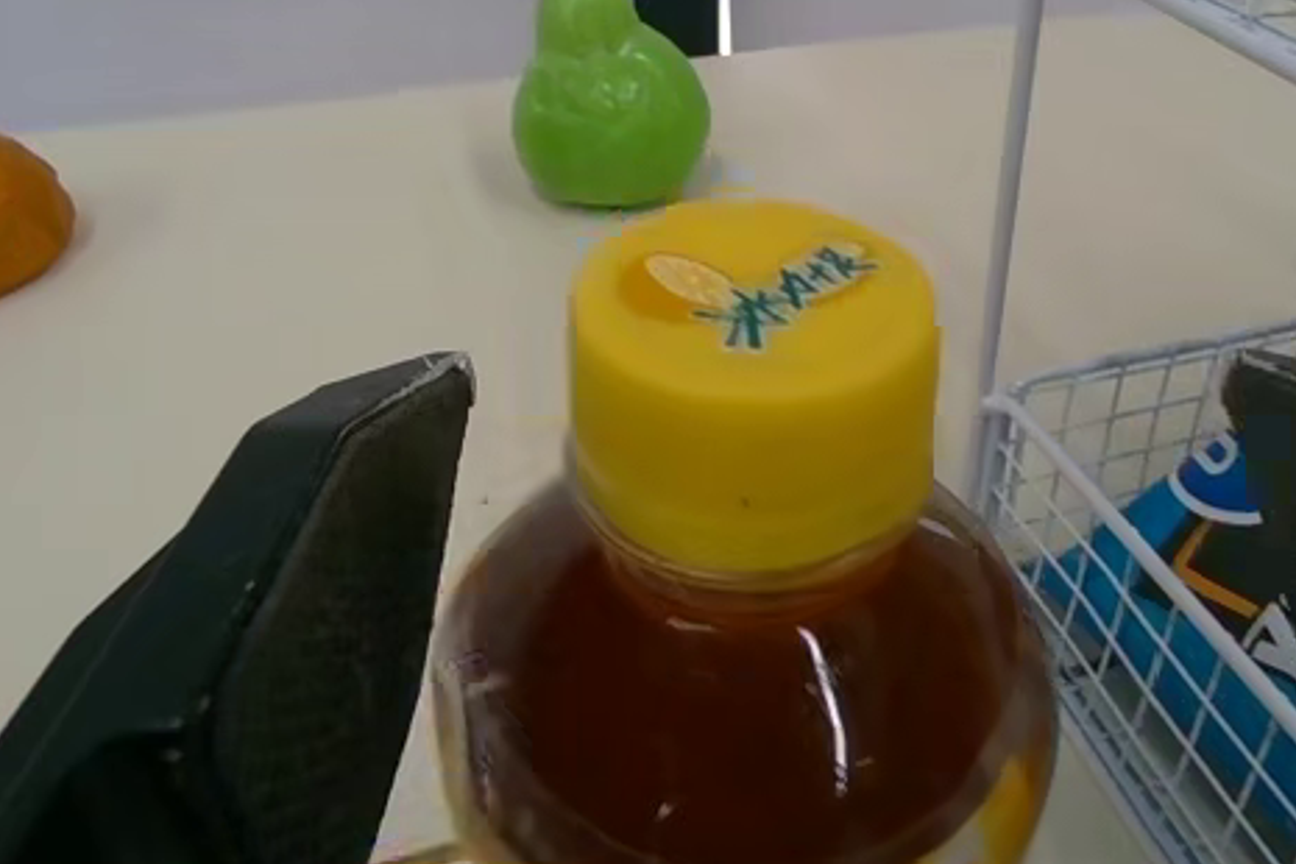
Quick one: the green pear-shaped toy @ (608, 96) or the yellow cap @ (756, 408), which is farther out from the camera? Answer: green pear-shaped toy
